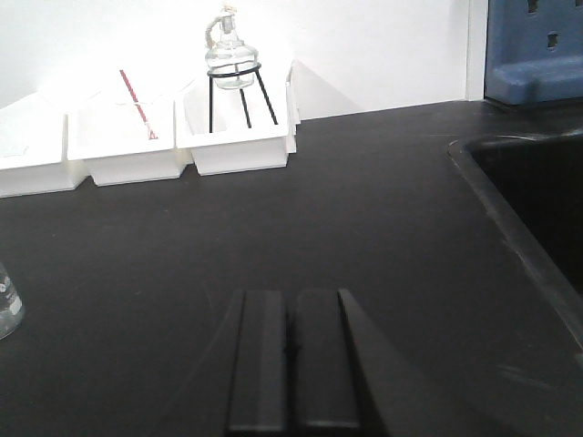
### I need to know which is nearer the camera, the point at (205,163) or the point at (235,283).
The point at (235,283).

### depth from camera for the point at (560,69)
Roughly is fine.
72 cm.

### What's the spatial distance between the point at (96,131) and the sunken sink at pixel (538,191)? Roughly is fine.
65 cm.

### I'd like the distance from the camera to the point at (399,340). Roughly is fine.
34 cm.

### So is the point at (481,115) further from the camera than 100 cm, would you say? Write 1 for yes and 0 for no.
0

### Find the distance between the sunken sink at pixel (538,191) and the camera. Roughly is fine.
64 cm.

### If I'm looking through this camera, how far away is the point at (96,131)? Roughly is fine.
69 cm.

